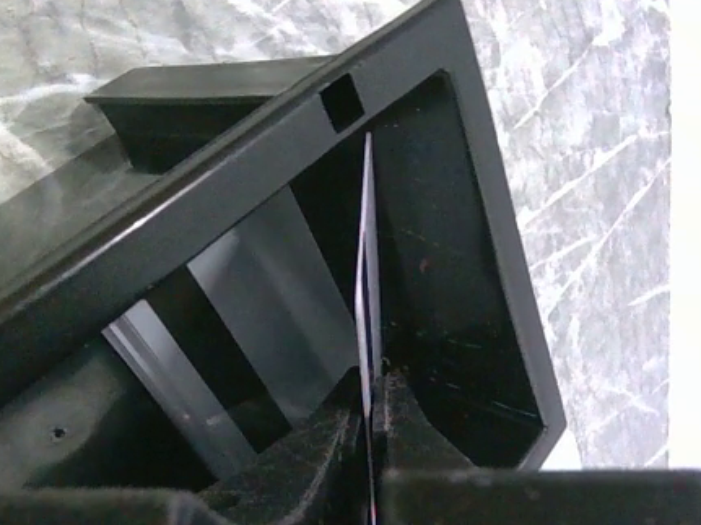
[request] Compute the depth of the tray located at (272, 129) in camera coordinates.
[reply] It's about 3.6 inches away.
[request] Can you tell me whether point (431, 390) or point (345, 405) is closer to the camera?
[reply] Point (345, 405) sits closer.
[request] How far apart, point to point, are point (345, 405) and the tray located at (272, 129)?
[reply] Roughly 2.2 inches.
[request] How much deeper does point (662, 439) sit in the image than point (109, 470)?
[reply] My estimate is 12.4 inches.
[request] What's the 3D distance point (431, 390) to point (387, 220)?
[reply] Close to 2.3 inches.
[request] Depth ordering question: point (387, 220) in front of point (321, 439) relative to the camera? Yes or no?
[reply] no
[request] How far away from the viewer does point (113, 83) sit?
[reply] Roughly 5.8 inches.
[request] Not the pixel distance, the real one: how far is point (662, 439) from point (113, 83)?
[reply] 18.8 inches or so.
